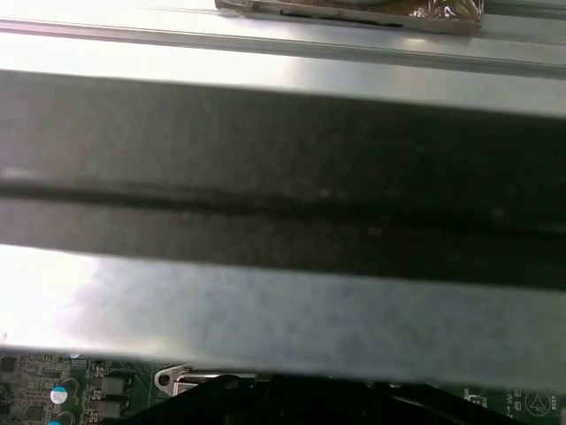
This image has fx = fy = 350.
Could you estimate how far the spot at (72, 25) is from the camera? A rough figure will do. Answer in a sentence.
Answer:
The spot at (72, 25) has a depth from the camera of 0.21 metres.
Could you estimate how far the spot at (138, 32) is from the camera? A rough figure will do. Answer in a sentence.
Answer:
The spot at (138, 32) has a depth from the camera of 0.21 metres.
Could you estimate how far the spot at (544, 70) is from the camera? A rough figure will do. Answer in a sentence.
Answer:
The spot at (544, 70) has a depth from the camera of 0.21 metres.
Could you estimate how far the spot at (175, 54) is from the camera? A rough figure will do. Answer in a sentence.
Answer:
The spot at (175, 54) has a depth from the camera of 0.21 metres.
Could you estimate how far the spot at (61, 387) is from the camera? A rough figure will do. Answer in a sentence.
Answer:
The spot at (61, 387) has a depth from the camera of 0.16 metres.
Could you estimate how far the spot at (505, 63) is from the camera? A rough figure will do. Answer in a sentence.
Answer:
The spot at (505, 63) has a depth from the camera of 0.21 metres.
